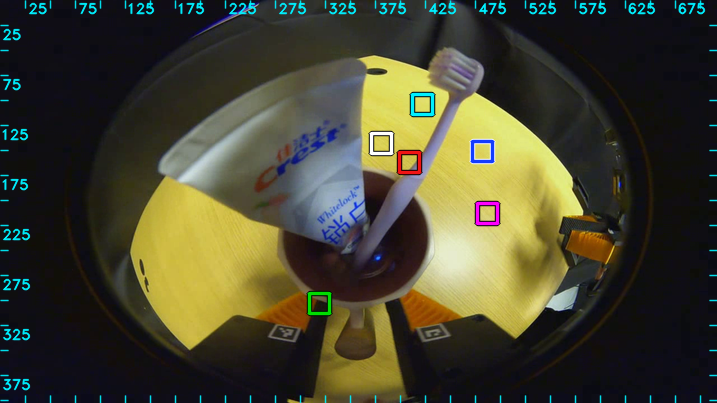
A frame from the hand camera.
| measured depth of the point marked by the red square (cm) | 21.7 |
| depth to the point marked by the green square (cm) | 10.0 |
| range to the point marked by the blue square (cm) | 22.1 |
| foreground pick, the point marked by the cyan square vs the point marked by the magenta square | point marked by the magenta square |
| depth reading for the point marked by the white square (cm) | 22.8 |
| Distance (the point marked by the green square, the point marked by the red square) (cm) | 20.2 |
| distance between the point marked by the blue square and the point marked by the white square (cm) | 16.4 |
